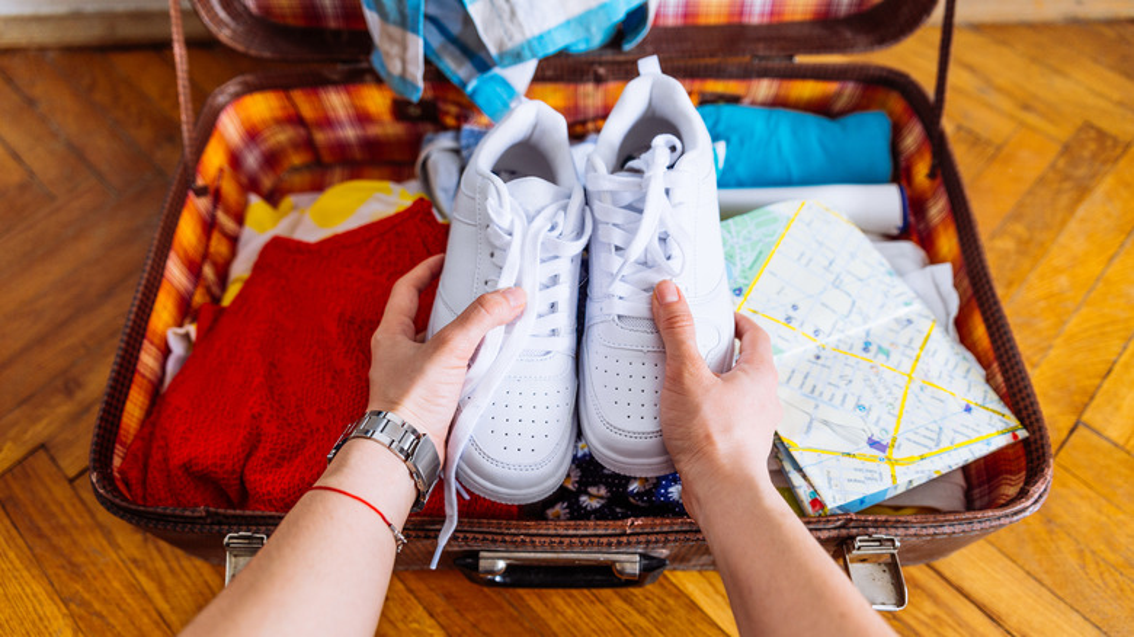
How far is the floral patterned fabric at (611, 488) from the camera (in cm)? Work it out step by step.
Edges: (541, 505), (683, 505)
True size ≈ 14.5 cm
Size in pixels = 683 − 541 = 142 px
Focal length ≈ 640 px
Distance from the camera = focal length × true size / size in pixels = 640 × 14.5 / 142 = 65.4 cm
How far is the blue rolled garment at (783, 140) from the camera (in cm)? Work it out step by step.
Edges: (713, 144), (892, 144)
True size ≈ 24.7 cm
Size in pixels = 892 − 713 = 179 px
Distance from the camera = focal length × true size / size in pixels = 640 × 24.7 / 179 = 88.3 cm
